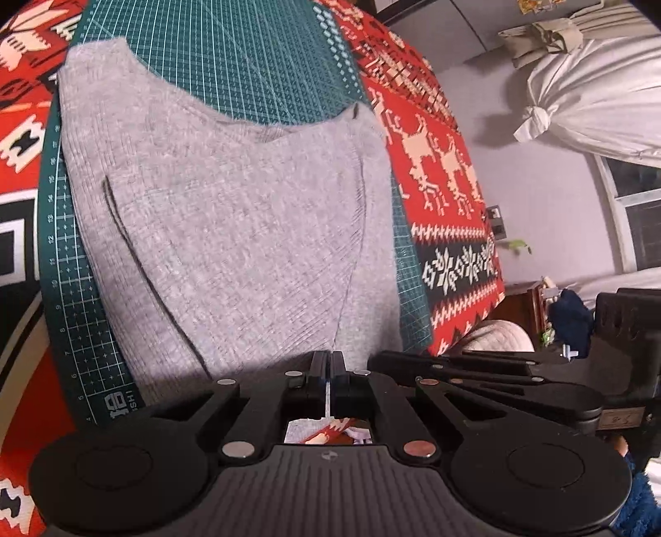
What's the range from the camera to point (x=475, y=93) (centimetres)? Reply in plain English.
Depth: 129.7 centimetres.
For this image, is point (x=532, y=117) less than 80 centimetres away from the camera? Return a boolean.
False
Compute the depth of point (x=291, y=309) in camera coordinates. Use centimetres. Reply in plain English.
Maybe 16.7 centimetres.
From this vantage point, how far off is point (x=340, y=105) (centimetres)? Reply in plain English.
The camera is 26.2 centimetres from point (x=340, y=105).
